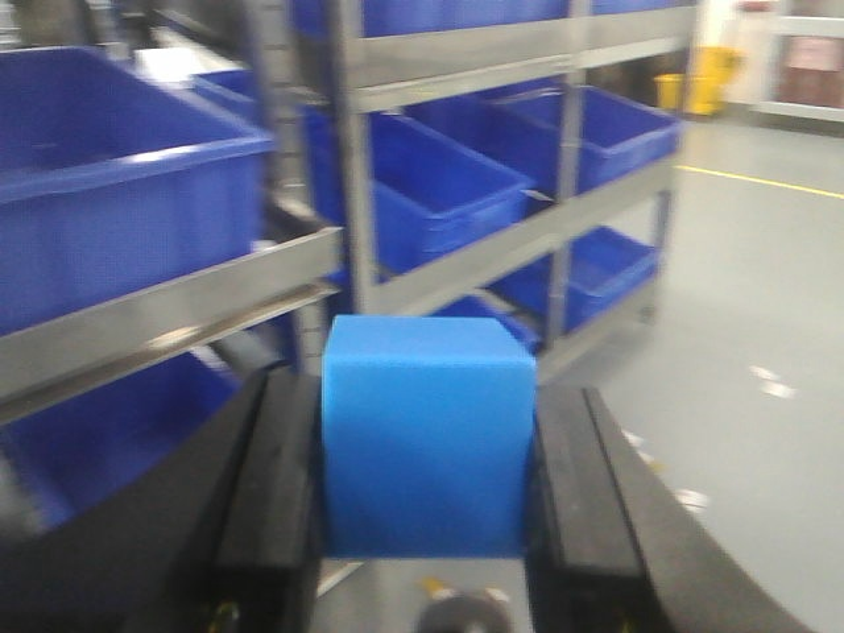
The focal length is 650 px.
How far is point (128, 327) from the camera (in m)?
0.69
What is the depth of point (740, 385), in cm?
190.8
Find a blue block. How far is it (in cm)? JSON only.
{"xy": [426, 434], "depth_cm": 9.9}
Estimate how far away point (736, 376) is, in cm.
194.9
